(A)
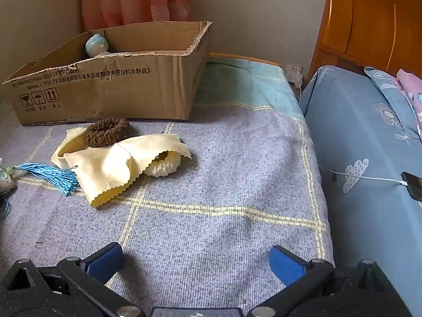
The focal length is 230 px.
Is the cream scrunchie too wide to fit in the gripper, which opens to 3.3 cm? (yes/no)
No.

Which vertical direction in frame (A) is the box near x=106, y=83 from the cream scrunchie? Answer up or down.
up

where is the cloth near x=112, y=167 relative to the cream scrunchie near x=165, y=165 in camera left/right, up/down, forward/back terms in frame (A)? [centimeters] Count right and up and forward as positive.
[-4.6, -0.1, -0.2]

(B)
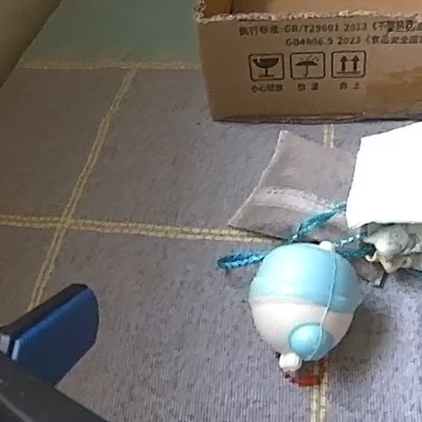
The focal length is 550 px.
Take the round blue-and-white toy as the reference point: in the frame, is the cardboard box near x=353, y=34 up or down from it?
up

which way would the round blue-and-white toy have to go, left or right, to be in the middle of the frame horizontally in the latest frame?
left

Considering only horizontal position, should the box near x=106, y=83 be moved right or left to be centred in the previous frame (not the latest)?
right

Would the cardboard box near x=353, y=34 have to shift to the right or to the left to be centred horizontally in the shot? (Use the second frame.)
left

